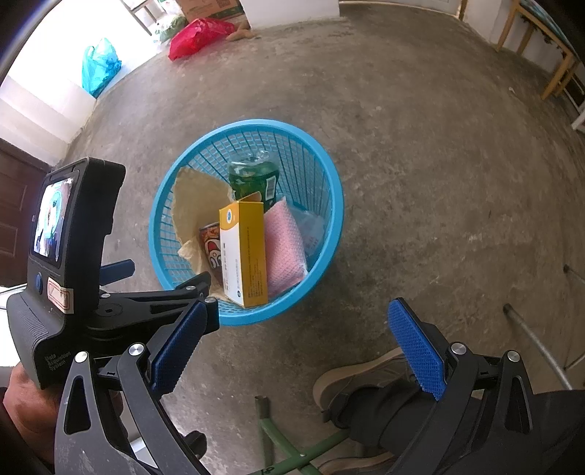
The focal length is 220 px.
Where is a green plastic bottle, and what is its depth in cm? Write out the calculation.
Location: (253, 181)
Edges: (227, 172), (278, 181)
Span in pixels = √((278 - 227)² + (181 - 172)²) = 52 px
Physical span ≈ 6.8 cm
Distance = focal length · physical span / span in pixels = 220 · 6.8 / 52 = 28.8 cm
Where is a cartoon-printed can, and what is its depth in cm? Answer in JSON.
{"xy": [211, 244], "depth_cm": 28.8}
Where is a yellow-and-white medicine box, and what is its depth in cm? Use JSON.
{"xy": [245, 252], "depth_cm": 22.8}
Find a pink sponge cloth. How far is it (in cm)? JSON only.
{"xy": [285, 244], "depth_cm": 24.1}
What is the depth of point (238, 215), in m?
0.225
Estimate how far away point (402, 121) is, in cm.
44.6
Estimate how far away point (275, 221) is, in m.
0.259
